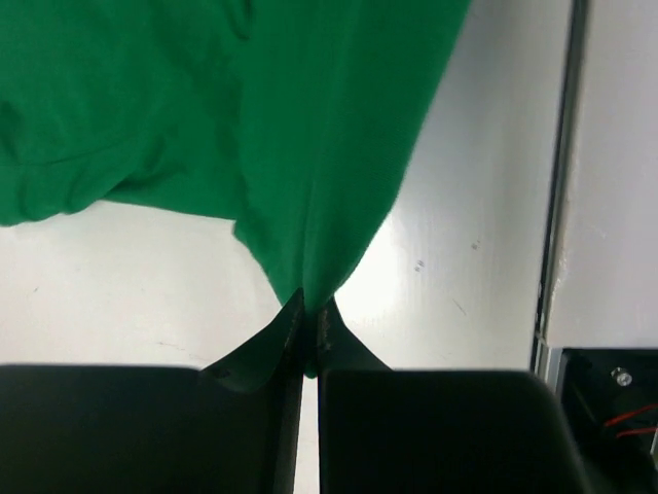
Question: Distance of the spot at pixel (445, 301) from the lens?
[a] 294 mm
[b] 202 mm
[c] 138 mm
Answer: a

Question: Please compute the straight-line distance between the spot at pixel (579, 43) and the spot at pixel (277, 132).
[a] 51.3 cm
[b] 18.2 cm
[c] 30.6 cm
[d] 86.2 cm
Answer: b

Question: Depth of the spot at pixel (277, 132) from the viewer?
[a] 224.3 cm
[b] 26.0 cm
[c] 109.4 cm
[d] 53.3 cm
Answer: b

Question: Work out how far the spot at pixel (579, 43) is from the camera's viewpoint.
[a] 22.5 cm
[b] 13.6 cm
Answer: a

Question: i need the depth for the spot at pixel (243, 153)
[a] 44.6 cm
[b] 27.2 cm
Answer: b

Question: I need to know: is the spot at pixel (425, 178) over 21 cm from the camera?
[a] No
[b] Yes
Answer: b

